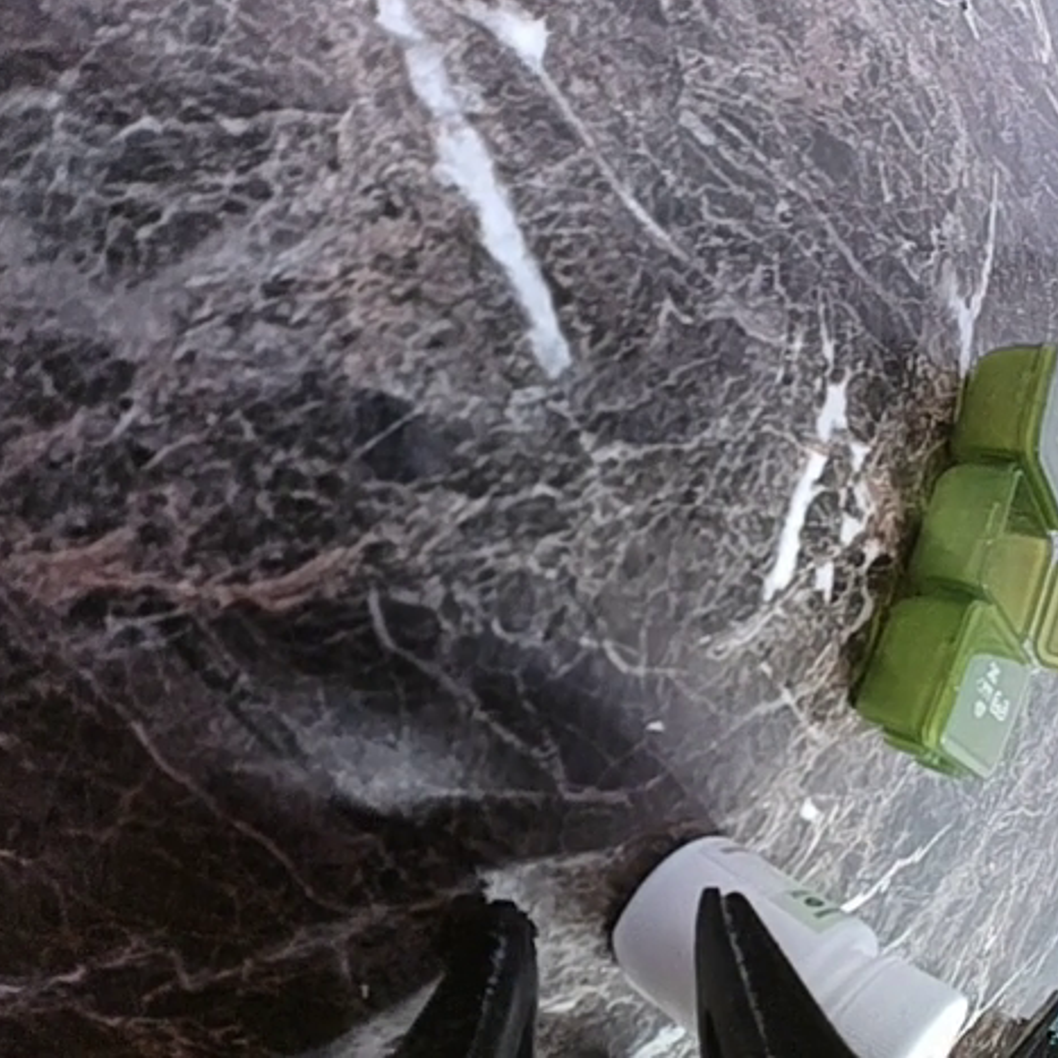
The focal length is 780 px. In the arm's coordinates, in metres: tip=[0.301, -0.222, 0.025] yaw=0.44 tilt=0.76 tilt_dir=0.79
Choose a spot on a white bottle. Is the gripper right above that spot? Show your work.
White bottle: pixel (889, 1011)
Spot straight below the gripper: (558, 886)
Error right in the image ~ 0.016 m
Error up in the image ~ -0.008 m
Image right, in the arm's axes = (cos(yaw), sin(yaw)) = (cos(0.44), sin(0.44)) = (0.905, 0.426)
Image up, in the arm's axes = (-sin(yaw), cos(yaw)) = (-0.426, 0.905)
Move = error right * image right + error up * image up = 0.016 * (0.905, 0.426) + (-0.008) * (-0.426, 0.905) = (0.018, 0.000) m
New position = tip + move = (0.301, -0.222) + (0.018, 0.000) = (0.319, -0.222) m
Length of the move = sqrt(0.018**2 + 0.000**2) = 0.018 m
Lined up (within 0.02 m)? 0.018 < 0.02, so yes
